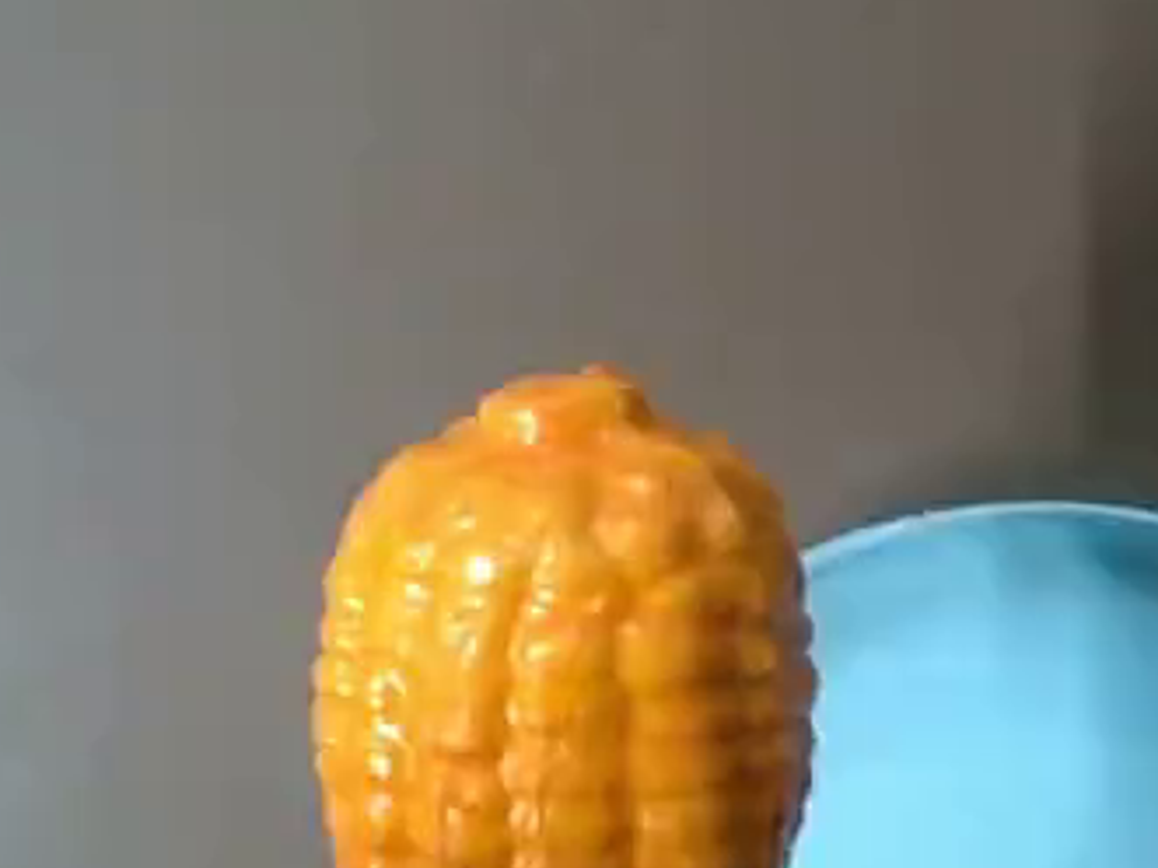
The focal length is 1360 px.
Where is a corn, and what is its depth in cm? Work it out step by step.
Position in the image: (568, 673)
Opposite edges: (337, 855), (785, 855)
Size in pixels = 785 - 337 = 448 px
Real size ~ 3.8 cm
Distance = focal length * real size / size in pixels = 1360 * 3.8 / 448 = 11.5 cm
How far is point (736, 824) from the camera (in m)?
0.112
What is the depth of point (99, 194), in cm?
23.8
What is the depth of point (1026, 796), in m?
0.247
